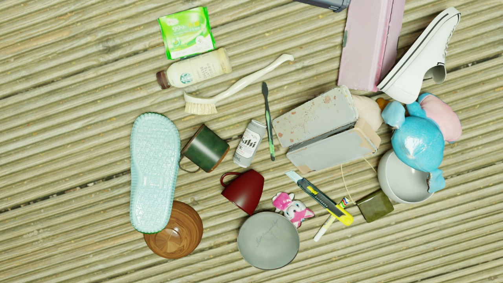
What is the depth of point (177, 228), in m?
0.826
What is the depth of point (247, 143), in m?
0.809
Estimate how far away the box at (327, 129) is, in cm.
76.4
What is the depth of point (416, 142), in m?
0.724
